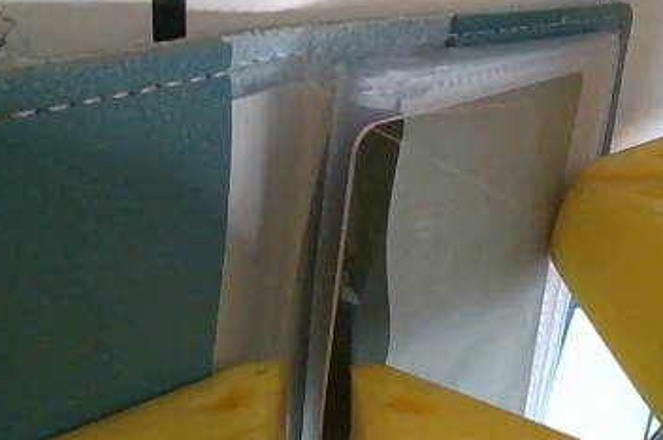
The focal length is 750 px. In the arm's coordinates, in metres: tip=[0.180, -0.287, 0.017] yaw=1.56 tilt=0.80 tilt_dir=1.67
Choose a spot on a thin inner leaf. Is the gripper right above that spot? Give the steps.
Thin inner leaf: at (338, 239)
Spot straight below the gripper: (316, 399)
Gap right in the image ~ 0.005 m
Gap up in the image ~ 0.021 m
Image right, in the arm's axes = (cos(yaw), sin(yaw)) = (cos(1.56), sin(1.56)) = (0.011, 1.000)
Image up, in the arm's axes = (-sin(yaw), cos(yaw)) = (-1.000, 0.011)
Move = gap right * image right + gap up * image up = 0.005 * (0.011, 1.000) + 0.021 * (-1.000, 0.011) = (-0.021, 0.005) m
New position = tip + move = (0.180, -0.287) + (-0.021, 0.005) = (0.159, -0.282) m
Length of the move = sqrt((-0.021)**2 + 0.005**2) = 0.022 m
Lined up (within 0.02 m)? 0.022 >= 0.02, so no
